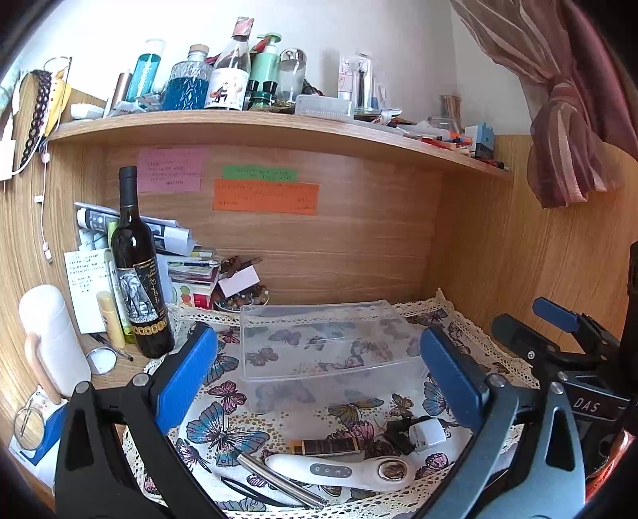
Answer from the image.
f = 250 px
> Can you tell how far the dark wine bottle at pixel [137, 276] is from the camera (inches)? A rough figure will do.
Estimated at 10 in.
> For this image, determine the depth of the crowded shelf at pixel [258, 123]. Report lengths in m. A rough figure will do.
I'd estimate 0.23 m.
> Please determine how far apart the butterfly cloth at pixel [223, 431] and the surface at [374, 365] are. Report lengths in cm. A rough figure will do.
20 cm or so.
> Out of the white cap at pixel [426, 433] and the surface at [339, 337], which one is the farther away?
The surface at [339, 337] is farther.
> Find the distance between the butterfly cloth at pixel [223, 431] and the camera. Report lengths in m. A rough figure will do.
Roughly 0.22 m.
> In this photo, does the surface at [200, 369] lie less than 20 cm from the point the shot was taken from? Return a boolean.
True
